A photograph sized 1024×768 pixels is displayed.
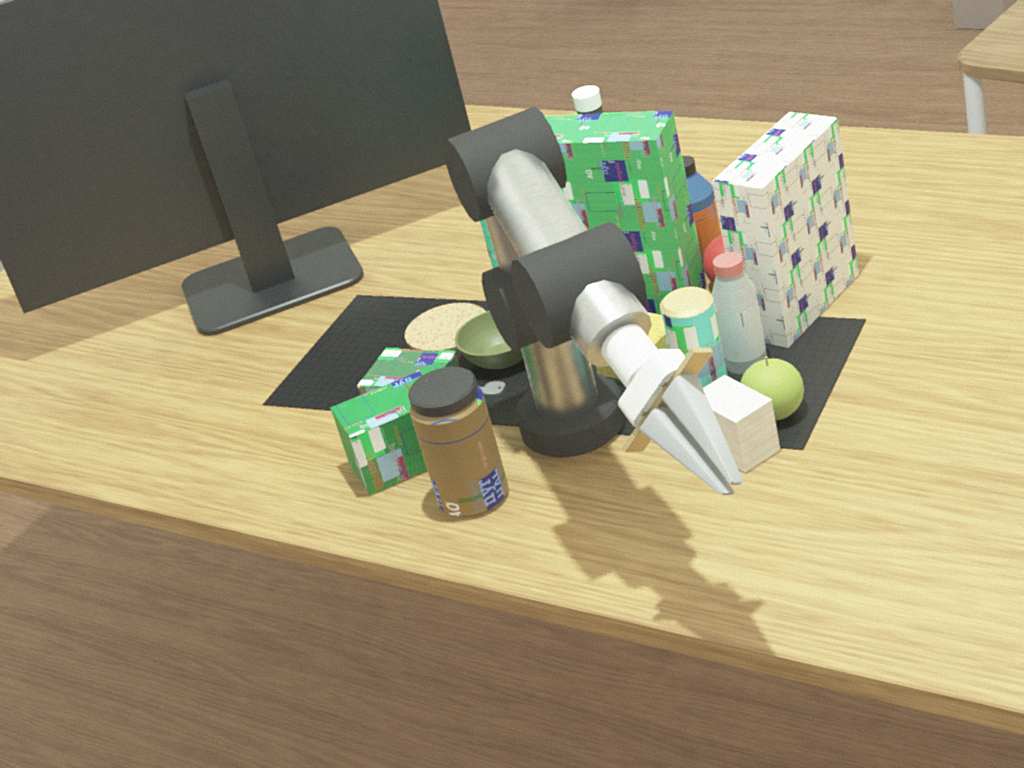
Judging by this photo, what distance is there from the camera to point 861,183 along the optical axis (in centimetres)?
217.0

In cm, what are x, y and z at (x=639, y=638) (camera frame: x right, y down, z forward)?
(11.5, 23.0, 161.5)

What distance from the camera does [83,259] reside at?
2197 millimetres

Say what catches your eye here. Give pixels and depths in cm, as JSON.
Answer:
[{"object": "bottle", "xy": [737, 314], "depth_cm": 184.6}, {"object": "coaster", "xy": [440, 326], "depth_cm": 209.9}]

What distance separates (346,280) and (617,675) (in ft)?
2.27

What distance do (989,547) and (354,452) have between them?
0.64 metres

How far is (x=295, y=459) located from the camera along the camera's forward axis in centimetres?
194.5

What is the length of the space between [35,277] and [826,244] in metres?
0.96

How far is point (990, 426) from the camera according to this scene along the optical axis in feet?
5.65

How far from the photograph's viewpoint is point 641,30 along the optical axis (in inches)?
171.26

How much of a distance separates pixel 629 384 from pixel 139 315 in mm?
988

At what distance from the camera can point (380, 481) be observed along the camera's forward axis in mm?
1852

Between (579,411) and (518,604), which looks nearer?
(518,604)

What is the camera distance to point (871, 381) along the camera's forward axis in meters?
1.83

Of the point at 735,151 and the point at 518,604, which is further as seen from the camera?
the point at 735,151

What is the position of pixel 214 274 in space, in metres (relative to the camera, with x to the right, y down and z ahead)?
(-0.387, -0.142, 2.329)

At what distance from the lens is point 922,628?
151.7 centimetres

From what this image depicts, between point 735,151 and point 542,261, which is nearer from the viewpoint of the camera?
point 542,261
